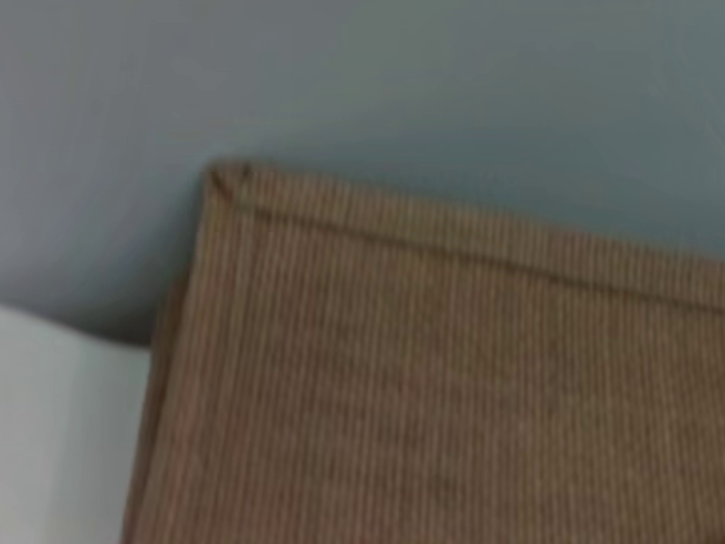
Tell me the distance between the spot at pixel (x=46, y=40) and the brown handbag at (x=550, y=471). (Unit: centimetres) 14.7 centimeters
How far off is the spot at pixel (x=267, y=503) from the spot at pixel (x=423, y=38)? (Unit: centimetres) 10.9 centimeters
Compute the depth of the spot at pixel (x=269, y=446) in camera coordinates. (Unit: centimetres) 25.6 centimeters
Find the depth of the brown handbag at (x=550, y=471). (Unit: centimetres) 26.6 centimeters
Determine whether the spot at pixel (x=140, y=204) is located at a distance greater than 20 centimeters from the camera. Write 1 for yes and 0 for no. 1
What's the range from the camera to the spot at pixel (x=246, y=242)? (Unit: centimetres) 27.7 centimeters
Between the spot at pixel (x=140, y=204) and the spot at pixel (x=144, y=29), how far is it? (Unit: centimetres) 5.3 centimeters
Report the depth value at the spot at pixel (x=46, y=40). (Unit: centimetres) 24.6 centimeters
